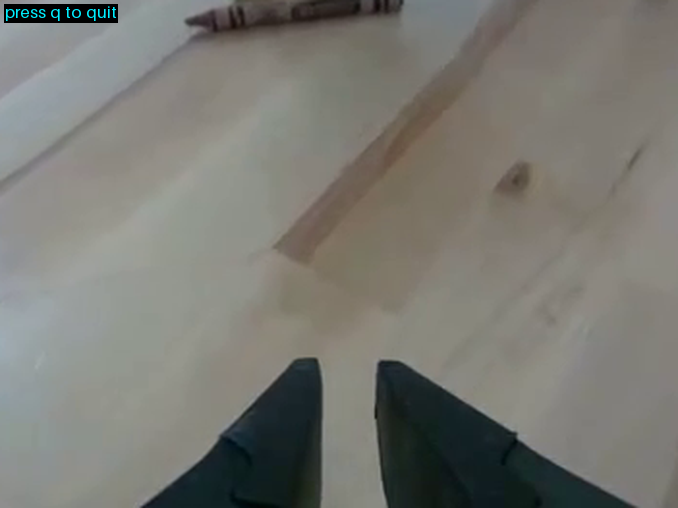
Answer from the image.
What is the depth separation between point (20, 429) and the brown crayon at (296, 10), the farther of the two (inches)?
around 4.5 inches
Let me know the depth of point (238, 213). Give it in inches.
around 7.8 inches
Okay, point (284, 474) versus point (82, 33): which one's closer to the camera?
point (284, 474)
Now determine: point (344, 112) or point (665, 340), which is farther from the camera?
point (344, 112)
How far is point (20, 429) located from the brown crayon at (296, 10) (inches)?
around 7.7 inches
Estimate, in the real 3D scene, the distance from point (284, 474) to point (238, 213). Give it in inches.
around 5.5 inches
